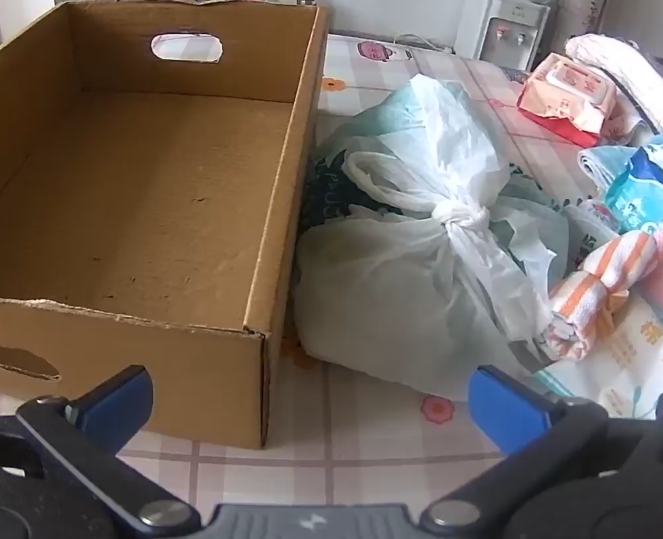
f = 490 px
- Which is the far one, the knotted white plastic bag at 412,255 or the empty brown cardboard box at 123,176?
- The empty brown cardboard box
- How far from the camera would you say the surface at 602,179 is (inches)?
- About 18.0 inches
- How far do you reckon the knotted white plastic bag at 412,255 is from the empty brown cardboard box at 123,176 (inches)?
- About 10.3 inches
